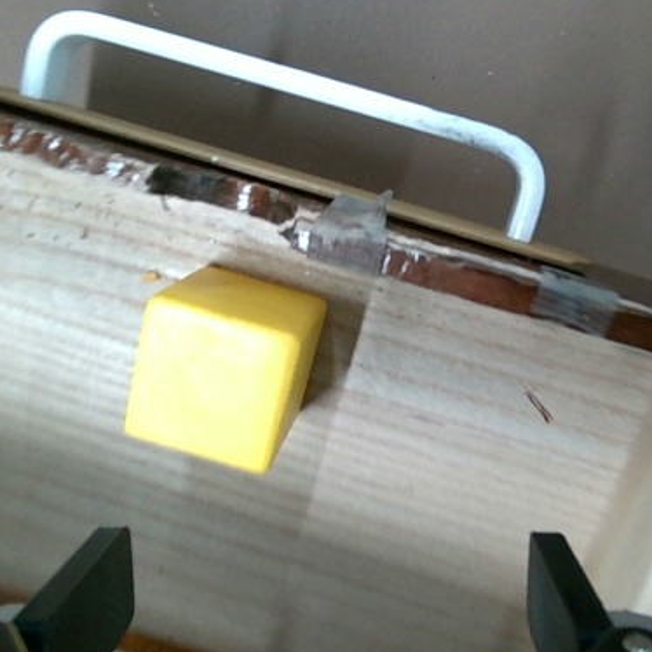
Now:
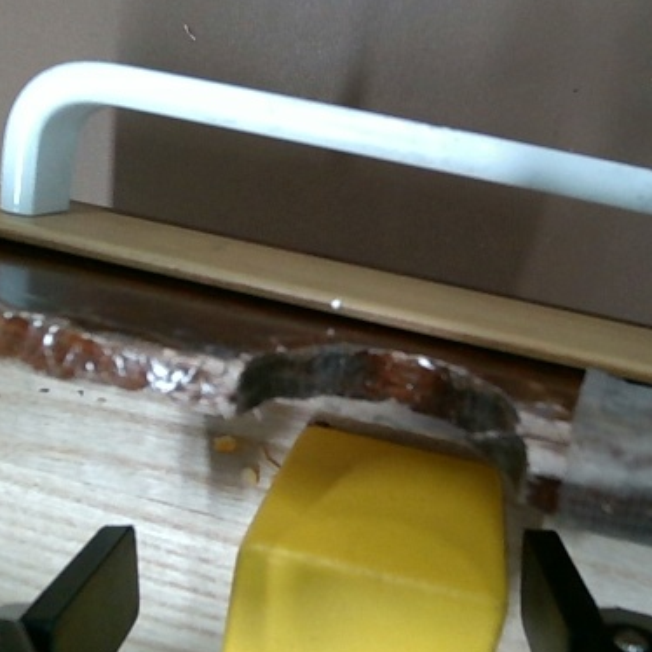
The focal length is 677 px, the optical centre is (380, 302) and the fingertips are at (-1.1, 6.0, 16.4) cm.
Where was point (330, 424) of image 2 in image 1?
[221, 265]
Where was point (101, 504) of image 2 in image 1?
[62, 320]
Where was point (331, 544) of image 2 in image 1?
[203, 302]
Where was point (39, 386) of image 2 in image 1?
[27, 229]
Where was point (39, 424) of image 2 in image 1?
[24, 259]
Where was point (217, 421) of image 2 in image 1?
[147, 262]
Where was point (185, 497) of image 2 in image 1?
[121, 316]
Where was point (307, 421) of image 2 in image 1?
[207, 263]
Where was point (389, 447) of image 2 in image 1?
[257, 280]
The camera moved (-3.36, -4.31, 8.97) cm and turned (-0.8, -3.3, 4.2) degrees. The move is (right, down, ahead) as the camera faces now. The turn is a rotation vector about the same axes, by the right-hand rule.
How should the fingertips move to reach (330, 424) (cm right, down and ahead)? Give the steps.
Same point in image 1: (221, 265)
Lens distortion: small
Without the rotation = (221, 265) rotated by (0.8, 3.3, -4.2) degrees = (259, 266)
Parallax in y = 266 - 424 = -158 px
Pixels from centre = 266 - 302 = -36 px
Depth = (focal length * move down - pixels from centre * move ahead) / parallax = (677 * (-4.31) - (-36) * 8.97) / (-158) = (-2917.87 - (-322.92)) / (-158) = -2594.95 / (-158) = 16.4 cm
Right of the camera = (x - centre x) * depth / focal length = (330 - 380) * 16.4 / 677 = -1.2 cm
Down from the camera = (y - centre y) * depth / focal length = (424 - 302) * 16.4 / 677 = 3.0 cm
From the fingertips = (right, down, depth) - fingertips = (-1.2, 3.0, 16.4) - (-1.1, 6.0, 16.4) = (-0.1, -3.0, 0.0) cm
Would the fingertips close on that exact spot? no
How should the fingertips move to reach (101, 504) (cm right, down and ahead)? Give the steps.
Same point in image 1: (62, 320)
Lens distortion: small
Without the rotation = (62, 320) rotated by (0.8, 3.3, -4.2) degrees = (110, 331)
Parallax in y = 331 - 504 = -173 px
Pixels from centre = 331 - 302 = 29 px
Depth = (focal length * move down - pixels from centre * move ahead) / parallax = (677 * (-4.31) - 29 * 8.97) / (-173) = (-2917.87 - 260.13) / (-173) = -3178 / (-173) = 18.4 cm
Right of the camera = (x - centre x) * depth / focal length = (101 - 380) * 18.4 / 677 = -7.6 cm
Down from the camera = (y - centre y) * depth / focal length = (504 - 302) * 18.4 / 677 = 5.5 cm
From the fingertips = (right, down, depth) - fingertips = (-7.6, 5.5, 18.4) - (-1.1, 6.0, 16.4) = (-6.5, -0.5, 2.0) cm
Would the fingertips close on that exact spot? no
